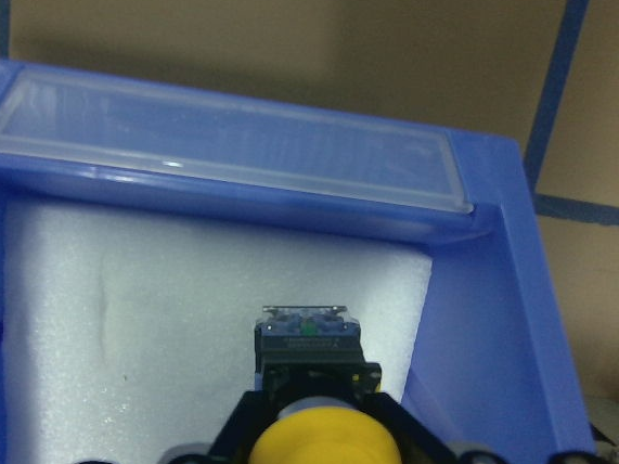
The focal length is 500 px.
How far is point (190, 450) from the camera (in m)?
0.119
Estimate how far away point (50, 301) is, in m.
0.200
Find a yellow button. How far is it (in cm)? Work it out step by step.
Position in the image: (323, 451)
Edge pixels: (253, 450), (398, 450)
Apparent span = 398 - 253 = 145 px
Actual span ≈ 3.8 cm
Depth = focal length · actual span / apparent span = 500 · 3.8 / 145 = 13.1 cm
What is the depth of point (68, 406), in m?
0.211
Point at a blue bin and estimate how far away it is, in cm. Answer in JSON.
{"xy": [15, 127], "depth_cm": 15.2}
